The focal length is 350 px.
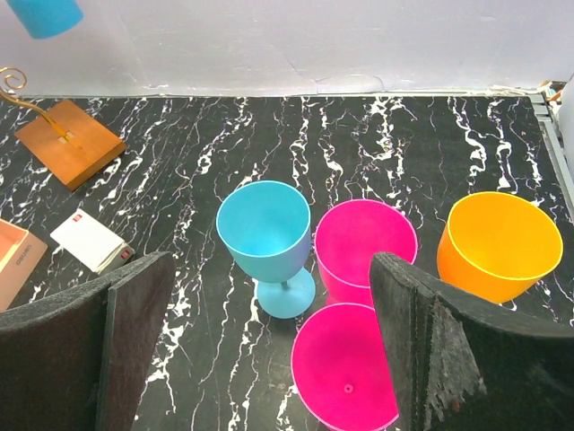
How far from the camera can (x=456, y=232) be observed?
0.327m

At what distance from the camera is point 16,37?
2.270ft

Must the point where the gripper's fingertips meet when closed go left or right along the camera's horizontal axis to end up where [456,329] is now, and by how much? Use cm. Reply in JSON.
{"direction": "right", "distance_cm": 4.6}

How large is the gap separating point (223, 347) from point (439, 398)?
36.3 centimetres

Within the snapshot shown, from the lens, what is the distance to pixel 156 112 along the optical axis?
2.264ft

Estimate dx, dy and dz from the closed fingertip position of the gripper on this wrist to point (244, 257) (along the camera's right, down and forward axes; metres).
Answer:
(-0.028, 0.015, 0.146)

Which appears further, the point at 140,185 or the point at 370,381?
the point at 140,185

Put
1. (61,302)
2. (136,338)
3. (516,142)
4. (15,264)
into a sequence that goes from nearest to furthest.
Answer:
(61,302), (136,338), (15,264), (516,142)

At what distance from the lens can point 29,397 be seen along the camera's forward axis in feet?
0.219

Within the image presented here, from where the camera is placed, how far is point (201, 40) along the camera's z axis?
0.640 metres

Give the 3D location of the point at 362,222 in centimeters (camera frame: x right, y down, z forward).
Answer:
(6.9, 0.3, 32.6)

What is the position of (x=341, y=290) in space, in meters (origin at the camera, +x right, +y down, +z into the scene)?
(0.044, 0.058, 0.287)

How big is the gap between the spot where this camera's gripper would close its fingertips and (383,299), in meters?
0.049

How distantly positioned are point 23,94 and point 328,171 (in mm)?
734

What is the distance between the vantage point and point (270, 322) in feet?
1.397

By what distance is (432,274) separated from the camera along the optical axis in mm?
435

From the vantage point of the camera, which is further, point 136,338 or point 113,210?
point 113,210

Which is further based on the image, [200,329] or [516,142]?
[516,142]

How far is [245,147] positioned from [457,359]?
0.558m

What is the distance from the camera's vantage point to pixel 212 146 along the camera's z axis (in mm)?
614

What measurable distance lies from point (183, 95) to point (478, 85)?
56.2cm

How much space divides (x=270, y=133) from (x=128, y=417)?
54.9cm

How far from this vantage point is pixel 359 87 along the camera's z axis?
657 millimetres

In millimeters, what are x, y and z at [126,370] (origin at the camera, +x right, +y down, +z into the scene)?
(-49, 46, 106)

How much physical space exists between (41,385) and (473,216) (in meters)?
0.330

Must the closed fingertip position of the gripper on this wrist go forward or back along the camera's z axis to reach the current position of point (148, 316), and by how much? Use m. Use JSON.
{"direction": "back", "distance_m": 0.025}

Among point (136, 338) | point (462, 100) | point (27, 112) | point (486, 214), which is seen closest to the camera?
point (136, 338)
